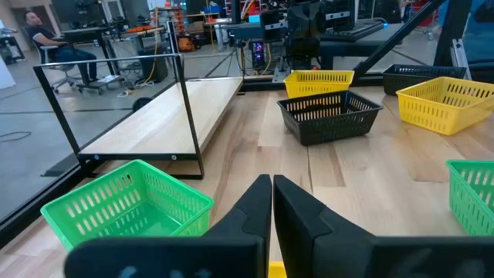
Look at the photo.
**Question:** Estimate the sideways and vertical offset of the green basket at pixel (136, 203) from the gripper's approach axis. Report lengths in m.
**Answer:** Move 0.162 meters to the left and 0.136 meters down.

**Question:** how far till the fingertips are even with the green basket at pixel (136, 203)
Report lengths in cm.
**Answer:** 18.8 centimeters ahead.

